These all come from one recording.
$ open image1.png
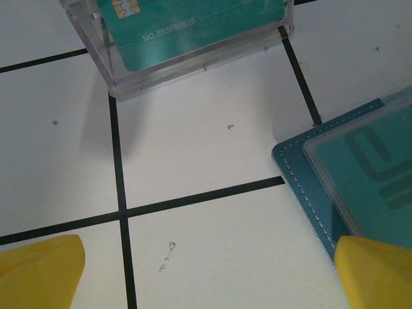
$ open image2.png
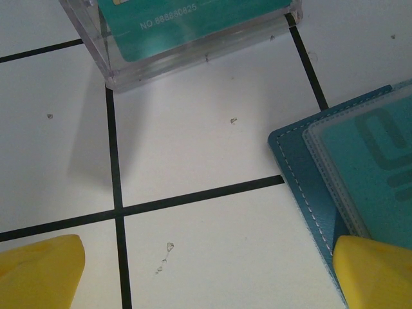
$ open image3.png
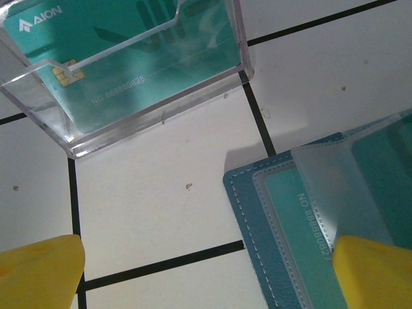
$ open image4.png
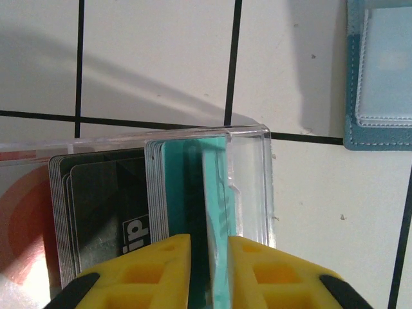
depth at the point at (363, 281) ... 14.1 cm.
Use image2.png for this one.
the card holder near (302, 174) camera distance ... 10.3 cm.
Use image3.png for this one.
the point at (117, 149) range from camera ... 13.2 cm.
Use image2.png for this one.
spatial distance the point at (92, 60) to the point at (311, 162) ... 12.3 cm.
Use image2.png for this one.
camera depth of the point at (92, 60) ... 13.8 cm.
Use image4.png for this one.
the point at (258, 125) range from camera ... 14.4 cm.
